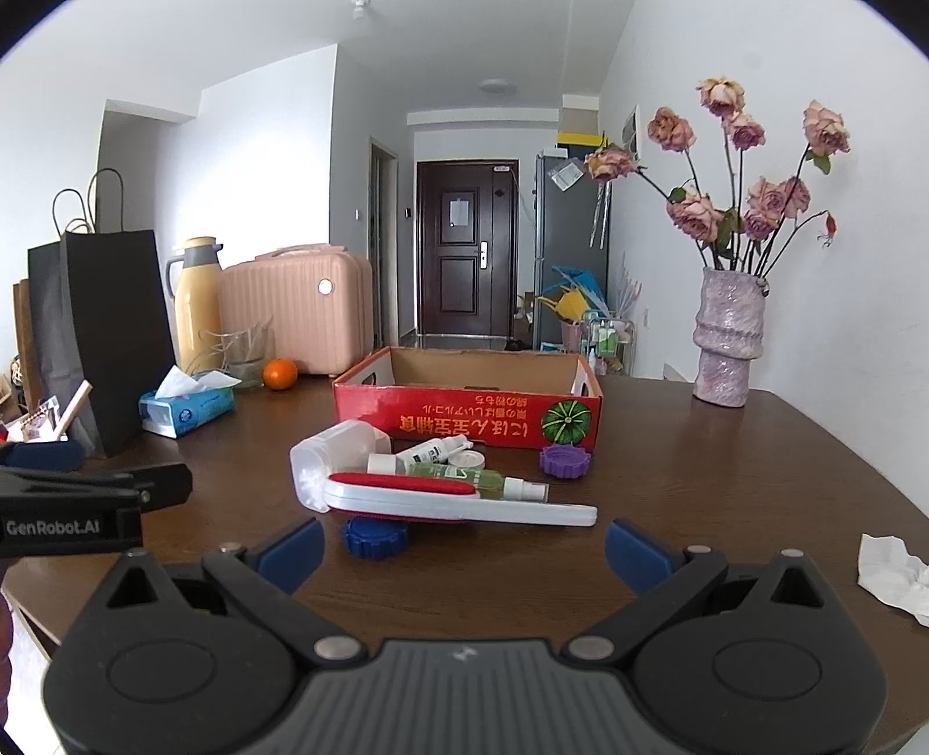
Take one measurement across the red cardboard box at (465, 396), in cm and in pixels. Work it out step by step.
Real size ≈ 32.2 cm
Edges: (334, 390), (601, 403)
Size in pixels = √((601 - 334)² + (403 - 390)²) = 267 px
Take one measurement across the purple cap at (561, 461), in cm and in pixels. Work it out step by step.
Real size ≈ 5.3 cm
Edges: (539, 460), (589, 463)
Size in pixels = √((589 - 539)² + (463 - 460)²) = 50 px
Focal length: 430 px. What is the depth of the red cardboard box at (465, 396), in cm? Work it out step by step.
Depth = focal length · real size / size in pixels = 430 · 32.2 / 267 = 51.9 cm
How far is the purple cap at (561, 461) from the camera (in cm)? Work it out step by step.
Depth = focal length · real size / size in pixels = 430 · 5.3 / 50 = 45.6 cm
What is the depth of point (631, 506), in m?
0.398
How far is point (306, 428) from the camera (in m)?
0.567
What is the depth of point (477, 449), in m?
0.511
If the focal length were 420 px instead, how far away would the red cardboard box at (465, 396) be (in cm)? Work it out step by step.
Depth = focal length · real size / size in pixels = 420 · 32.2 / 267 = 50.7 cm
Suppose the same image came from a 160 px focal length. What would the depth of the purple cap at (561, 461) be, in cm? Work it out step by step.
Depth = focal length · real size / size in pixels = 160 · 5.3 / 50 = 17.0 cm
